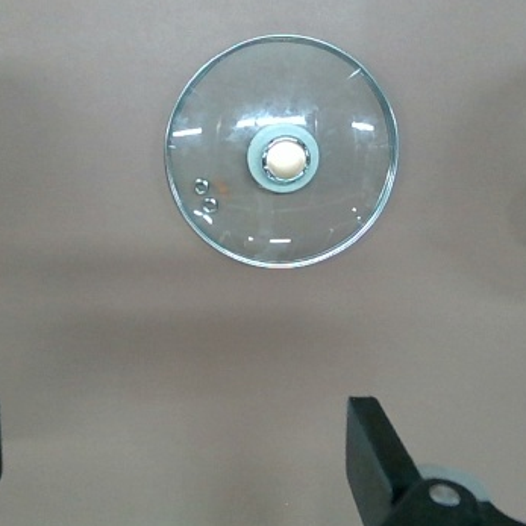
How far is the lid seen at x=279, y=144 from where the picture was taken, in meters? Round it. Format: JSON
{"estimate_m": 0.56}
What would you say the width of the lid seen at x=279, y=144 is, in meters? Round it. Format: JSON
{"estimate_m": 0.24}
